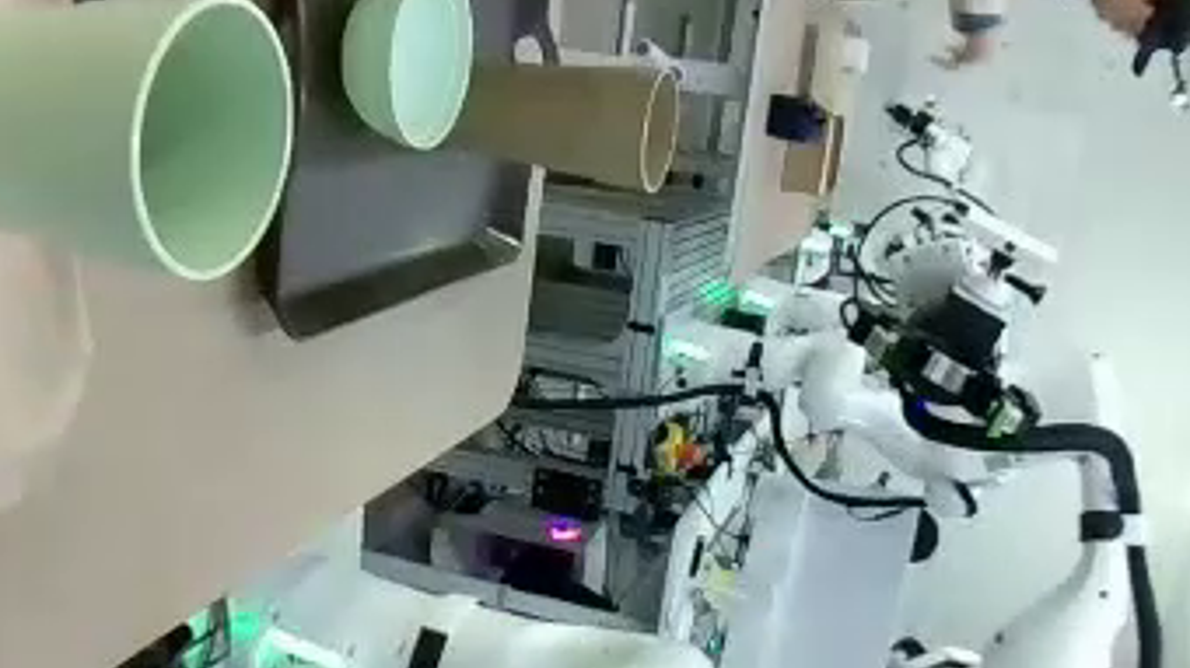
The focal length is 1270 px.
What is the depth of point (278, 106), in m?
0.403
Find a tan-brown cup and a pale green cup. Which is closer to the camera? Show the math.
Tan-brown cup: pixel (575, 117), depth ≈ 83.4 cm
Pale green cup: pixel (61, 131), depth ≈ 34.0 cm
Compare the depths: 34.0 < 83.4
Closer to the camera: pale green cup
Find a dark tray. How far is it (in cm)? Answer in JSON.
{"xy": [337, 232], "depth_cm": 79.2}
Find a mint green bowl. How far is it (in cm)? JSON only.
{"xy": [404, 57], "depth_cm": 71.6}
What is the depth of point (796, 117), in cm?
241.3
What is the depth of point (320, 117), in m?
0.736
